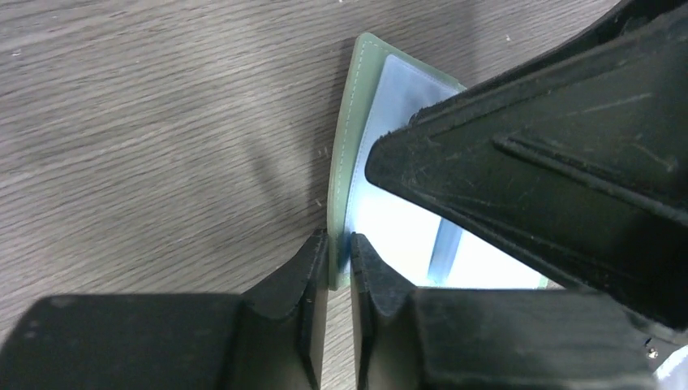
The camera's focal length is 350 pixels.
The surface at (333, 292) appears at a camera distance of 0.167 meters.
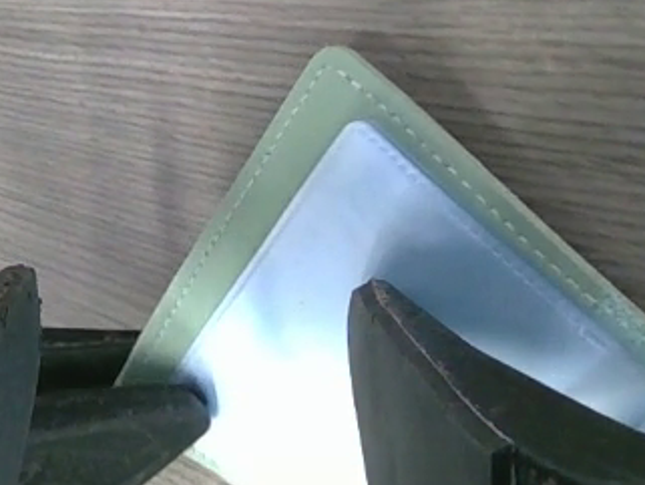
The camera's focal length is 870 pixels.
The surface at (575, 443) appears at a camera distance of 0.083 meters.
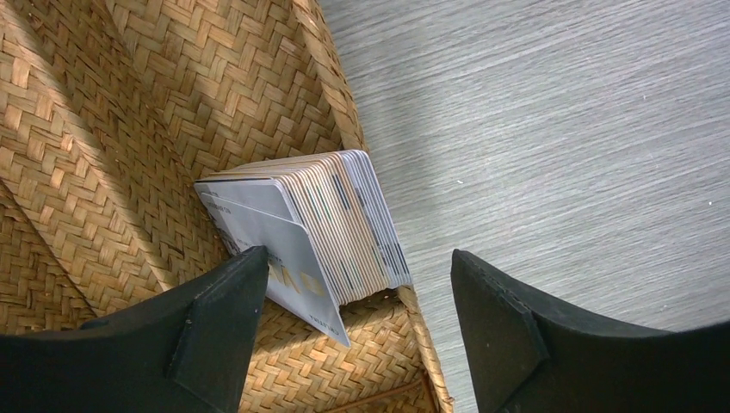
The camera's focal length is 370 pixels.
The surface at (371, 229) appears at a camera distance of 0.124 meters.
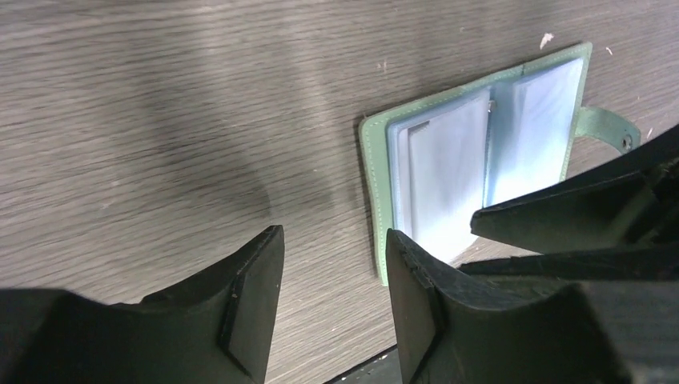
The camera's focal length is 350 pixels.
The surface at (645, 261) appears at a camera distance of 0.104 meters.
